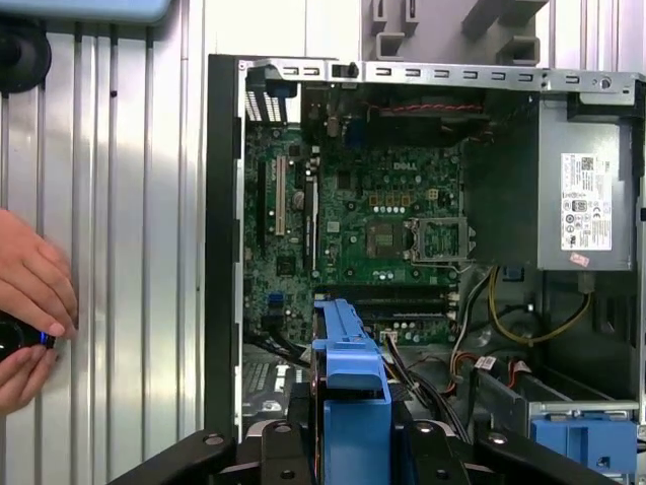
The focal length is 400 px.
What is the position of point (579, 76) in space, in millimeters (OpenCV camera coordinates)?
(198, -128, 310)

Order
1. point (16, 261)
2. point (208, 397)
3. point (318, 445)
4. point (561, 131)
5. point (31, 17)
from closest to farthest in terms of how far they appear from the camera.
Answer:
point (318, 445) → point (208, 397) → point (561, 131) → point (16, 261) → point (31, 17)

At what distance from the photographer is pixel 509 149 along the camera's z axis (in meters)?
0.368

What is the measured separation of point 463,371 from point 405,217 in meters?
0.179

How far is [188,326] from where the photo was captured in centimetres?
45.9

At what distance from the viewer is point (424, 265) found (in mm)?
451

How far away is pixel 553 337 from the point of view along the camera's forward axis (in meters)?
0.436

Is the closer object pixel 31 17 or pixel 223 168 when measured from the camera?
pixel 223 168

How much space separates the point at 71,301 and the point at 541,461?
1.560ft

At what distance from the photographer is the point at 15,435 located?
44.7 centimetres

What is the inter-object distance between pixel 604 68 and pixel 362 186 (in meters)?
0.338

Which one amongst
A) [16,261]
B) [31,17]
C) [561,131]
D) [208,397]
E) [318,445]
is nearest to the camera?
[318,445]

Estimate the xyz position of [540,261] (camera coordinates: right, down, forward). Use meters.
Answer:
(0.173, 0.015, 0.321)

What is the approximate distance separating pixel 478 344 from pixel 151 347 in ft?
1.240

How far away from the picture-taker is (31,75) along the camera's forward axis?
1.471ft

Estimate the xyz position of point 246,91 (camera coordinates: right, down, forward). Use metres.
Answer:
(-0.067, -0.132, 0.353)

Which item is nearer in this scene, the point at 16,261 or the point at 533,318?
the point at 16,261

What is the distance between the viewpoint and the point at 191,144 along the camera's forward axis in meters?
0.463

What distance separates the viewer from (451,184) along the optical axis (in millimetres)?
461

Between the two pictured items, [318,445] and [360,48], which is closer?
[318,445]

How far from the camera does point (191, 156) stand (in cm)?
46.3

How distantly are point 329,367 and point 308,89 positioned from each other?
0.907 ft

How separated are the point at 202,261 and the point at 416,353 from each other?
0.268m
